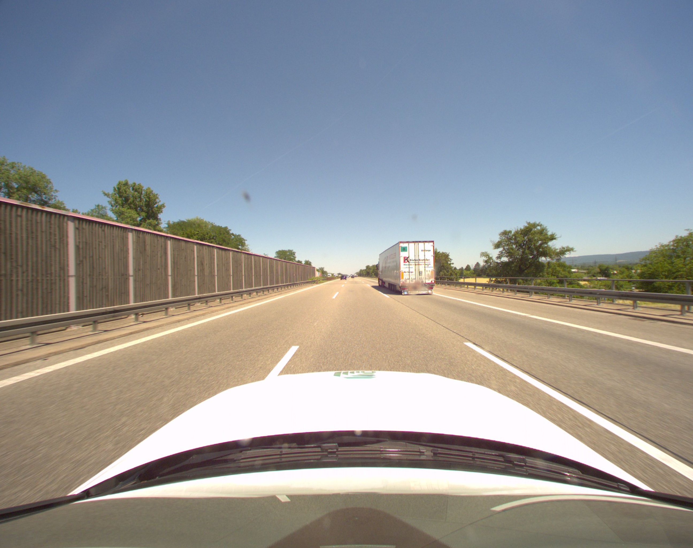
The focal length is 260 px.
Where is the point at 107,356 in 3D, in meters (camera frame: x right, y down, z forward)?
(-4.82, 1.64, 5.13)

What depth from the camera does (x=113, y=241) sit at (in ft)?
29.2

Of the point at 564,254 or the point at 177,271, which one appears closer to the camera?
the point at 177,271

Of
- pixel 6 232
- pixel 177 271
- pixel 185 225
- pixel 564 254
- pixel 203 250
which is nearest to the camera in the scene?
pixel 6 232

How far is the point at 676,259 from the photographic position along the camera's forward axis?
5866 cm

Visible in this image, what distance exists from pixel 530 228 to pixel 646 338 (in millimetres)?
56578

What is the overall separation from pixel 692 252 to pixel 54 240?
3882 inches

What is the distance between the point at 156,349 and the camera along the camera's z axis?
220 inches

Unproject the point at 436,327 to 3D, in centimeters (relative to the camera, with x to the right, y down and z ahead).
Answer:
(242, 154, 734)

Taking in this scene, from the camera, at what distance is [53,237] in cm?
707

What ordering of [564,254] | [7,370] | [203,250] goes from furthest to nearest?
[564,254] → [203,250] → [7,370]

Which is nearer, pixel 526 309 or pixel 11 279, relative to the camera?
pixel 11 279

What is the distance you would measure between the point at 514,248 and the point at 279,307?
179 feet

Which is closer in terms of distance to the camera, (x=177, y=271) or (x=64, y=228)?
(x=64, y=228)

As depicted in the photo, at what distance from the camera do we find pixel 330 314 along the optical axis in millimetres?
10312

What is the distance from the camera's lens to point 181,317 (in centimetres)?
932

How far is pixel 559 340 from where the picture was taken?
577 centimetres

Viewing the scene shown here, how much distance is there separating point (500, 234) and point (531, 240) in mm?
5790

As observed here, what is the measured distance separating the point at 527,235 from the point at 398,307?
56954mm

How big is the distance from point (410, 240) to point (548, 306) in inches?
351

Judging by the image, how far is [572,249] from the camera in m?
49.7

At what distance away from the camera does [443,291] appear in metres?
21.3

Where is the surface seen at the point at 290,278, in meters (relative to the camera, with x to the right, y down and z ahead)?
(-8.12, 0.81, 34.58)
